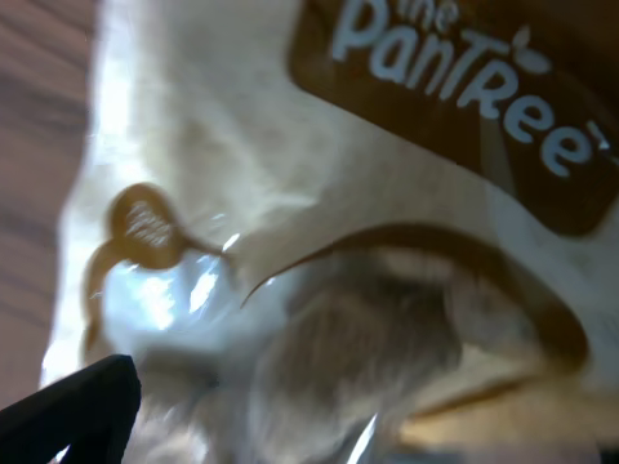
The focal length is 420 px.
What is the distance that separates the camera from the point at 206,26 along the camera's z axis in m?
0.091

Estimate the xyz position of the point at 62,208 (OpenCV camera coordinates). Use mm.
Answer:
(-72, -7, 126)

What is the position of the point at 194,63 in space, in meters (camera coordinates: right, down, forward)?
(-0.026, -0.037, 0.095)

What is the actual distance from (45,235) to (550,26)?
5.62 inches

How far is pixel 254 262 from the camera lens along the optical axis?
10.5 cm

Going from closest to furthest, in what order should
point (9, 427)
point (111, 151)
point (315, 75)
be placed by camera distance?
point (9, 427)
point (315, 75)
point (111, 151)

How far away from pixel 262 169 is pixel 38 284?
0.095 meters

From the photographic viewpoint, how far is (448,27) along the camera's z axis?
0.251 ft

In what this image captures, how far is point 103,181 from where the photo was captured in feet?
0.379

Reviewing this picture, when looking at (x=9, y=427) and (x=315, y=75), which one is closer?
(x=9, y=427)

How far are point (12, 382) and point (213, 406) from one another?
10.9cm

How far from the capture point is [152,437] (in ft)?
0.382

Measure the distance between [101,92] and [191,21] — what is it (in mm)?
32

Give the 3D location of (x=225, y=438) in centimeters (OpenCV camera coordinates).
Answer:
(-2.1, 5.2, 10.6)

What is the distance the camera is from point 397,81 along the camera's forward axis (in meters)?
0.082

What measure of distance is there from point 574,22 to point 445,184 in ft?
0.122

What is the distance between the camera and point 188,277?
0.115m

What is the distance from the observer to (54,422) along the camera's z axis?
0.074 meters

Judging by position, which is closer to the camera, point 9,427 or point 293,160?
point 9,427

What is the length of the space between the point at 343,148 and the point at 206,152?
0.034 m

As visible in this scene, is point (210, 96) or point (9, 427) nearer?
point (9, 427)

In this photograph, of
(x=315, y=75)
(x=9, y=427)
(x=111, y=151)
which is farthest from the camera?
(x=111, y=151)

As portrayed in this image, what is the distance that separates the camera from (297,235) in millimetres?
100
